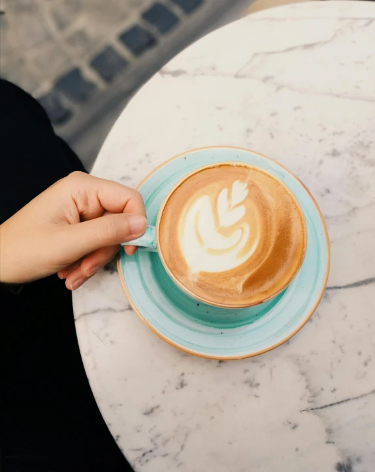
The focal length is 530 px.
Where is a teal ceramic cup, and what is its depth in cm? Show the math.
Pixel: (156, 247)
Endpoints: (123, 243), (304, 252)
Apparent span = sqrt((304 - 123)^2 + (252 - 243)^2) = 181 px
Real span: about 12.3 cm
Depth = focal length * real span / apparent span = 530 * 12.3 / 181 = 36.0 cm
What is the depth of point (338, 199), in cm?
41.1
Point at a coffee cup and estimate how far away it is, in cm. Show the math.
Pixel: (229, 234)
Endpoints: (124, 243), (305, 241)
Apparent span = sqrt((305 - 124)^2 + (243 - 241)^2) = 181 px
Real span: about 12.5 cm
Depth = focal length * real span / apparent span = 530 * 12.5 / 181 = 36.6 cm
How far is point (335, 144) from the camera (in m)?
0.420
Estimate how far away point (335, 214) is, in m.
0.409
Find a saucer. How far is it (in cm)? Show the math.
Pixel: (218, 320)
Endpoints: (156, 168), (271, 348)
Apparent span = sqrt((271 - 156)^2 + (348 - 168)^2) = 214 px
Real span: about 14.8 cm
Depth = focal length * real span / apparent span = 530 * 14.8 / 214 = 36.7 cm
